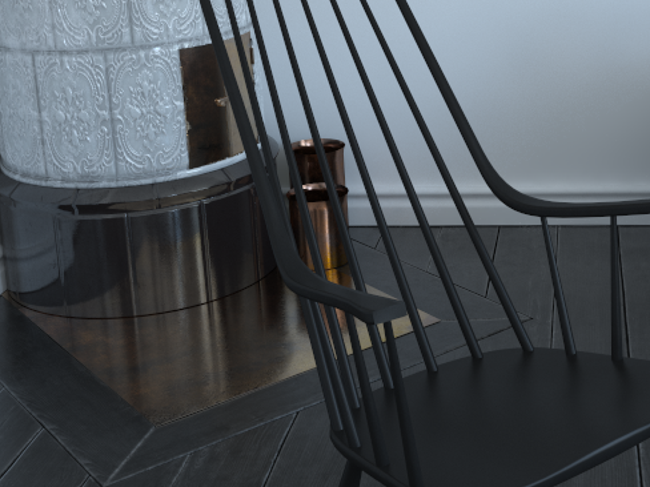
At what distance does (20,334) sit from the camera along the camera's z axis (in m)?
3.03

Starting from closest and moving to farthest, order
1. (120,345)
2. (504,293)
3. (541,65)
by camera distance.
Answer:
(504,293)
(120,345)
(541,65)

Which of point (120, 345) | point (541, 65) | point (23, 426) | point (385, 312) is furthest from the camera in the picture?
point (541, 65)

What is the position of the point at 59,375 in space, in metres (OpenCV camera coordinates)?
(-0.59, 0.29, 2.79)

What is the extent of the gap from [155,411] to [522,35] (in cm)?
149

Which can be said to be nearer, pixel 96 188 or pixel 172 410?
pixel 172 410

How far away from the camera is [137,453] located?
243cm

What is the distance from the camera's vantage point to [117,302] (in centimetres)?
305

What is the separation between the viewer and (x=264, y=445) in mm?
2415

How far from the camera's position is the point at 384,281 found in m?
3.16

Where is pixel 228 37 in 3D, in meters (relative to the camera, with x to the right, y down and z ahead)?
(-0.25, -0.53, 3.01)

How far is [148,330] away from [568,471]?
1656mm

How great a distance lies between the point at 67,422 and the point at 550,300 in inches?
46.4

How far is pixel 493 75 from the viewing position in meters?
3.36

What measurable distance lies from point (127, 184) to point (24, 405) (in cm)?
59

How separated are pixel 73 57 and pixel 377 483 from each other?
1.29 meters

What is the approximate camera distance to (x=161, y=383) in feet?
8.86

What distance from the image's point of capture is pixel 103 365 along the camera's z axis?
2.82 meters

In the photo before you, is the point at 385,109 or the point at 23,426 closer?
the point at 23,426

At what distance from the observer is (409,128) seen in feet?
11.4

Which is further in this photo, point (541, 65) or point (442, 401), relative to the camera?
point (541, 65)

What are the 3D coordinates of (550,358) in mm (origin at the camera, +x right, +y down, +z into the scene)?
(358, 181, 1879)

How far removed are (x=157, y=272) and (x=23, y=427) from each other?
59 cm
